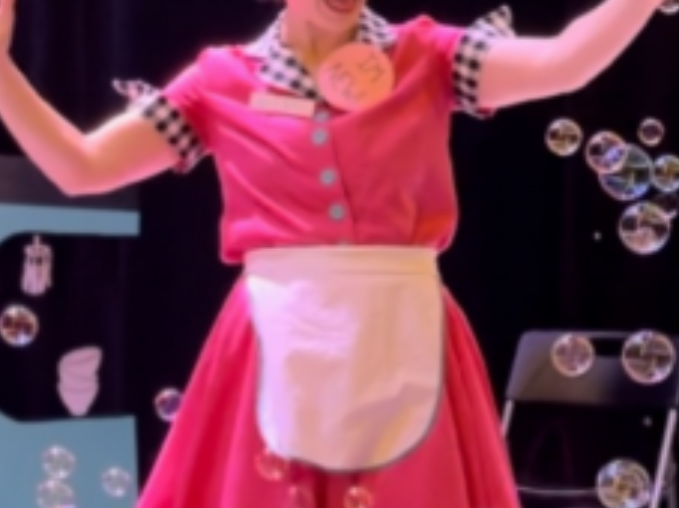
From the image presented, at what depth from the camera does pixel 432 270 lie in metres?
2.18

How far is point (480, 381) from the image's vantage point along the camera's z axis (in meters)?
2.23

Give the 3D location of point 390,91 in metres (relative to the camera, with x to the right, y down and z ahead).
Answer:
(0.05, -0.17, 2.18)

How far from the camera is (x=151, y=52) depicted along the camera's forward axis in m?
4.74

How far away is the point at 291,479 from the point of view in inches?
83.6

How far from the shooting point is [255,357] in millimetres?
2170

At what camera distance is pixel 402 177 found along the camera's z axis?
2.16 m

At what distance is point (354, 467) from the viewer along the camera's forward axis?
6.92ft

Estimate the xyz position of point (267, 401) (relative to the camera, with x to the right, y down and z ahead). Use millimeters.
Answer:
(-73, 150, 2134)

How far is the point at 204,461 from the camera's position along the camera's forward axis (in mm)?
2196

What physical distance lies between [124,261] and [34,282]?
439 millimetres

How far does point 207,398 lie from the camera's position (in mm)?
2201

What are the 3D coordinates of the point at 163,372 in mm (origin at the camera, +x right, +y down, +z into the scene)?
(-401, 268, 4764)

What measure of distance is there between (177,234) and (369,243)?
266 cm

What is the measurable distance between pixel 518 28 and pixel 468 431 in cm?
307
